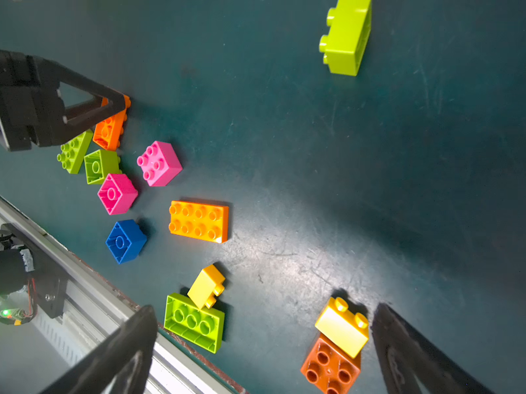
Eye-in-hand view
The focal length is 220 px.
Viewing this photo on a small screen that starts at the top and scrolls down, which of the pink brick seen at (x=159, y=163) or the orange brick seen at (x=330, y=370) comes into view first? the pink brick
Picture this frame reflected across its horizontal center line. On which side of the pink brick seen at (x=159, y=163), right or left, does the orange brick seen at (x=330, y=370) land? right
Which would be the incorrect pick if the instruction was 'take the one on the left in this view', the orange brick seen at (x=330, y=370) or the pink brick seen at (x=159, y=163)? the orange brick
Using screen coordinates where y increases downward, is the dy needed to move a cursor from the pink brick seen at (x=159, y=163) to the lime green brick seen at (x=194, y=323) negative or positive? positive
